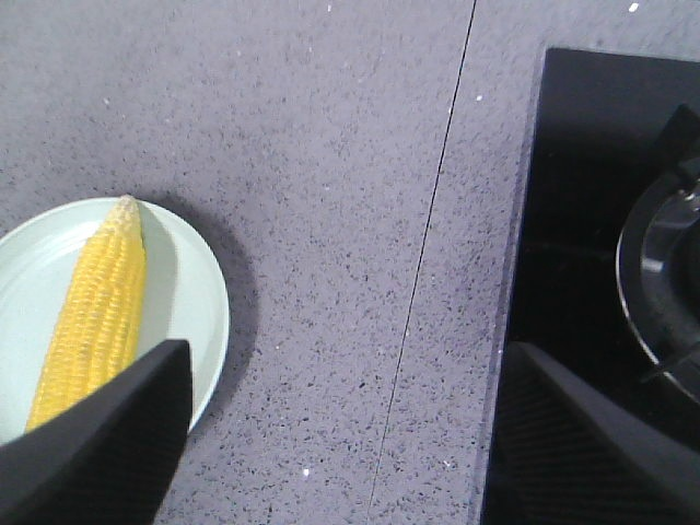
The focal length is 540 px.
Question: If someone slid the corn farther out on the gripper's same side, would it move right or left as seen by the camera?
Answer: left

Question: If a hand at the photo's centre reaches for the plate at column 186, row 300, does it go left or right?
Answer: left

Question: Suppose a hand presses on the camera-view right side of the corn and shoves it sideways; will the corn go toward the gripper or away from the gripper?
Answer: away from the gripper

